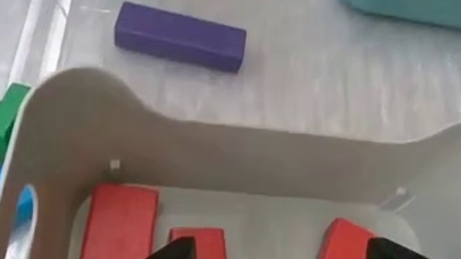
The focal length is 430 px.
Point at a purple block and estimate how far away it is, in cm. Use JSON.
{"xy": [174, 36], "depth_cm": 24.5}
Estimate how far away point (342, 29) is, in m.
0.296
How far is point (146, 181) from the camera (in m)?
0.207
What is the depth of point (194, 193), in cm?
21.3
